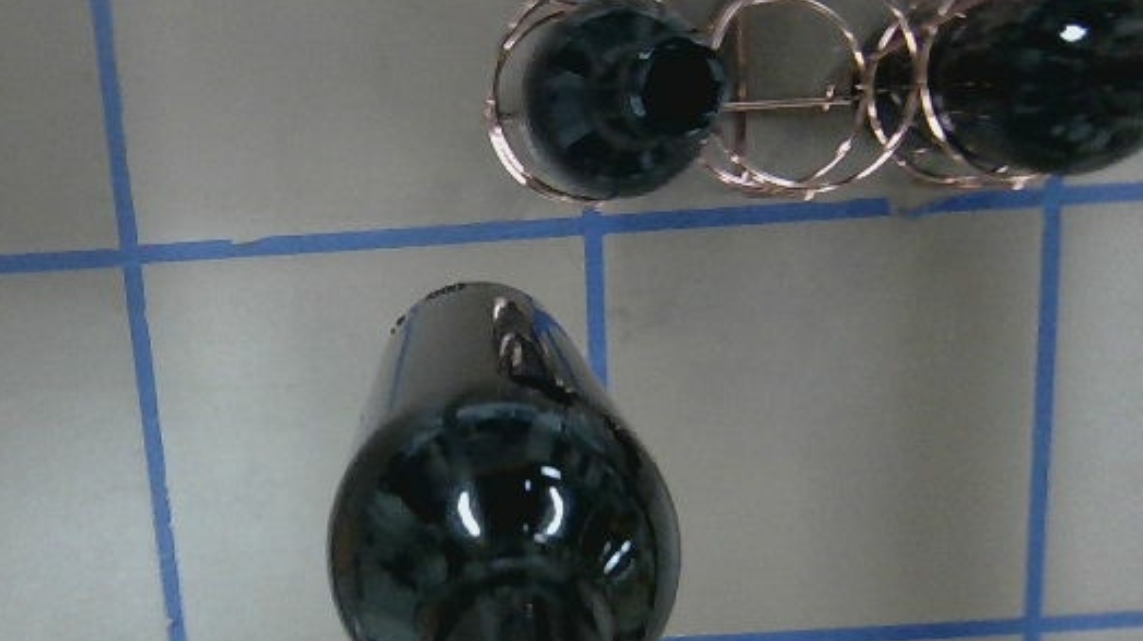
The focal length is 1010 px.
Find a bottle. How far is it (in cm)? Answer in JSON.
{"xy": [622, 83], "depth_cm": 28.3}
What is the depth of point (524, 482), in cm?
18.7
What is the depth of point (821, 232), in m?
0.52
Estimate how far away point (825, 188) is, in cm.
50.9
